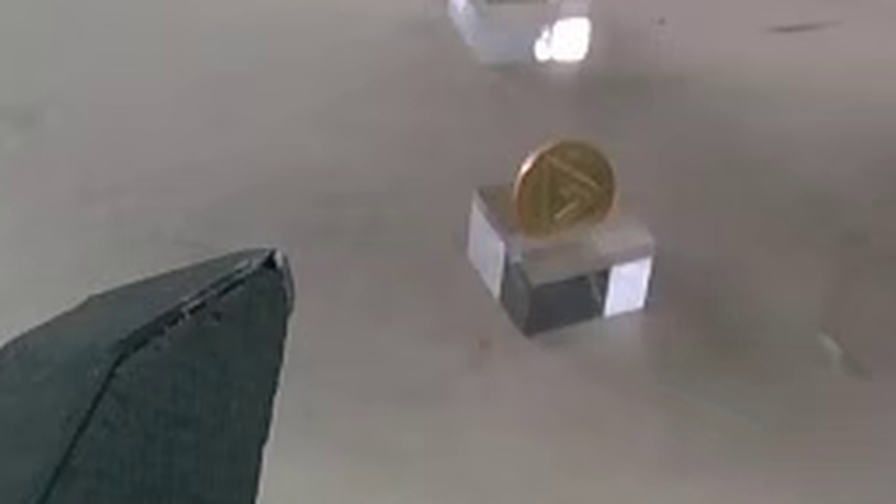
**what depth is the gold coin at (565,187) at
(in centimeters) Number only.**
27.1

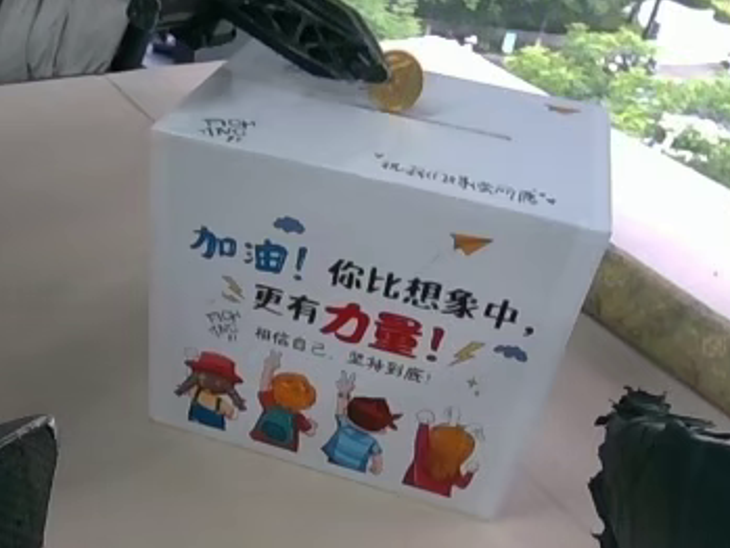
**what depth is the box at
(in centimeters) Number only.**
29.8

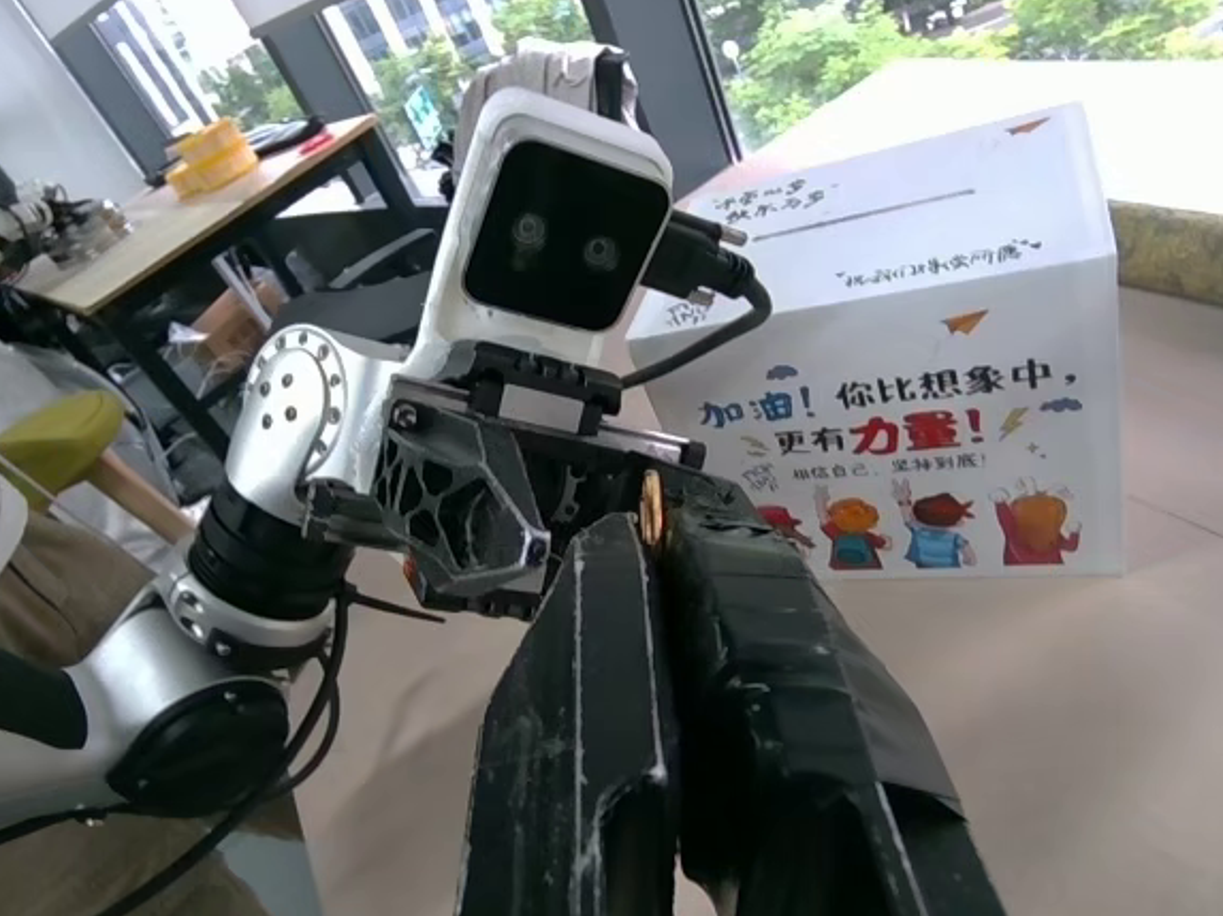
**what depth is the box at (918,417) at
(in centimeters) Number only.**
29.7

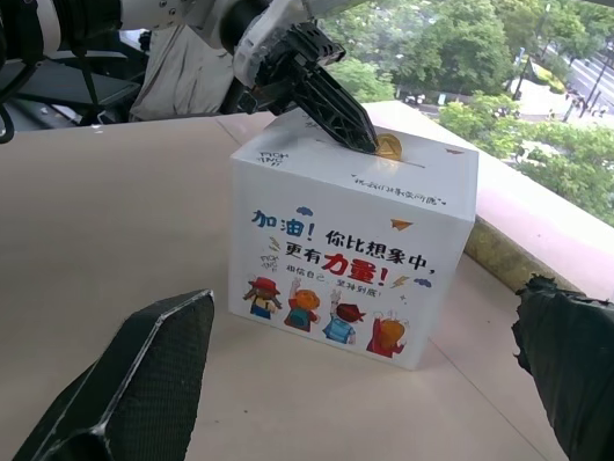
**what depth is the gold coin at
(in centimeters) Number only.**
34.8

